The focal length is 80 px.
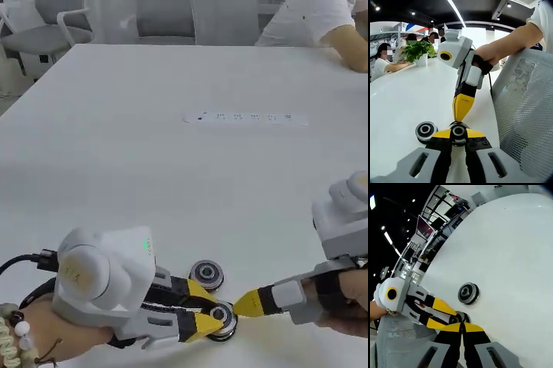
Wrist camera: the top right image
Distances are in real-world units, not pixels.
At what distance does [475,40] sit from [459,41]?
18.728 ft

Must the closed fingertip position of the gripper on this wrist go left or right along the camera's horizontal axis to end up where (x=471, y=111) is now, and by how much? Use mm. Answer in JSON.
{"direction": "right", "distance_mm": 22}

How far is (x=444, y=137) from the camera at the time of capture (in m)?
0.08

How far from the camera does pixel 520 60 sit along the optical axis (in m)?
0.18

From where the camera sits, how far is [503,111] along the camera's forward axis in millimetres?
185

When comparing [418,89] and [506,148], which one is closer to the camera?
[506,148]

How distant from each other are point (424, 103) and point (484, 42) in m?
5.84

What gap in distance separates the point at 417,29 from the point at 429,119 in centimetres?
471.7

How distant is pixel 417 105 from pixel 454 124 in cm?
13.8

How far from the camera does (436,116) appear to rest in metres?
0.17

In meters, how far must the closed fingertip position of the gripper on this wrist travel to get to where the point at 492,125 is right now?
0.07

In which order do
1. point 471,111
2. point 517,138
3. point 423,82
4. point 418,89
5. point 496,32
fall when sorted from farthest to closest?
point 496,32 > point 423,82 > point 418,89 > point 471,111 > point 517,138

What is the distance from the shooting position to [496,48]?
171mm

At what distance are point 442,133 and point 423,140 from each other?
1.89 inches

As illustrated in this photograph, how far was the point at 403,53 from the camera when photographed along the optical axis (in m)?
0.58

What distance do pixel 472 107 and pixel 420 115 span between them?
13.3 centimetres

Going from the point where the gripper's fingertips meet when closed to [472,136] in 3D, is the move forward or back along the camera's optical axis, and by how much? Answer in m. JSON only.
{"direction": "back", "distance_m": 0.029}

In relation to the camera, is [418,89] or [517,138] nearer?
[517,138]

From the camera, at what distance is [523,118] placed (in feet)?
0.40

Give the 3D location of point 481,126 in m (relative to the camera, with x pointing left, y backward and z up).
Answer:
(-0.041, -0.150, -0.071)

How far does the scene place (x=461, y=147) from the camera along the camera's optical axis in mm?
111

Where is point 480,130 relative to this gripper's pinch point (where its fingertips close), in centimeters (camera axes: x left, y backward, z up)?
(-3.4, -2.7, -1.5)

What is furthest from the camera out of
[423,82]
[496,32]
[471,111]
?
[496,32]

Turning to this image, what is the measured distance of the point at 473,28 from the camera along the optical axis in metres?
4.32

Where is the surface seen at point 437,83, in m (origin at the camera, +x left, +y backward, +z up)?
(0.101, -0.336, 0.036)

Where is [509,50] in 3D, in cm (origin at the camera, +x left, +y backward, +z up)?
(-14.0, -18.1, 12.1)

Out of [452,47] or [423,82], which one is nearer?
[452,47]
